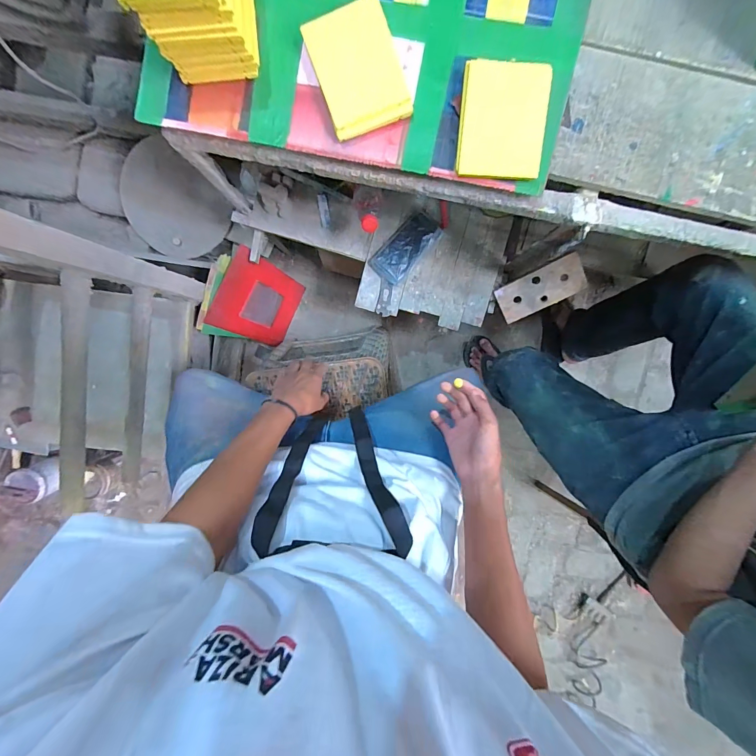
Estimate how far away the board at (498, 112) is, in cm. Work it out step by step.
Edges: (504, 61), (504, 180)
Real size: about 16.3 cm
Size in the image = 180 - 61 = 119 px
Focal length: about 360 px
Distance from the camera = focal length * real size / size in the image = 360 * 16.3 / 119 = 49.3 cm
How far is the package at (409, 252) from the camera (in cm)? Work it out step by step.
Edges: (430, 216), (380, 277)
Real size: about 18.2 cm
Size in the image = sqrt((430 - 380)^2 + (277 - 216)^2) = 79 px
Distance from the camera = focal length * real size / size in the image = 360 * 18.2 / 79 = 82.9 cm
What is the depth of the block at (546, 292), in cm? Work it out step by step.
Edges: (499, 309), (583, 268)
Real size: about 21.6 cm
Size in the image = sqrt((583 - 499)^2 + (309 - 268)^2) = 93 px
Distance from the camera = focal length * real size / size in the image = 360 * 21.6 / 93 = 83.6 cm
